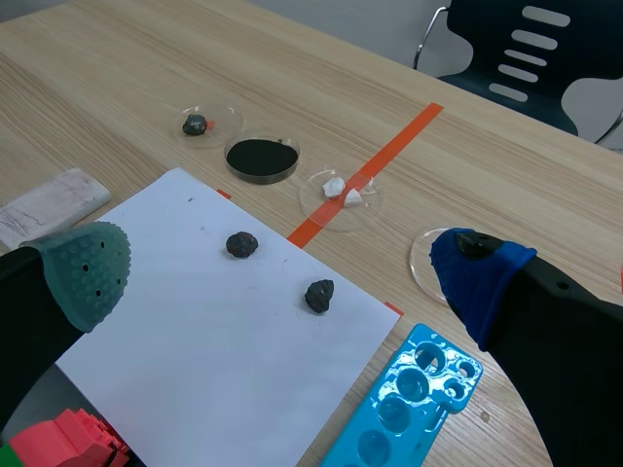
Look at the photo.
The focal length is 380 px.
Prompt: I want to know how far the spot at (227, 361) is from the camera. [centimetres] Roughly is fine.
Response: 31 cm

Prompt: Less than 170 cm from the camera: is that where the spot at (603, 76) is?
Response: Yep

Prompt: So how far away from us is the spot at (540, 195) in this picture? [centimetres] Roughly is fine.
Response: 44 cm

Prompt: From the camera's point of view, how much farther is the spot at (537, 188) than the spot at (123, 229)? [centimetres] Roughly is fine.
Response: 7 cm

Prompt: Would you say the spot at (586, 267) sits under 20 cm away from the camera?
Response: Nope

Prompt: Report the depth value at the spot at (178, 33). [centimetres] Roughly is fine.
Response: 63 cm

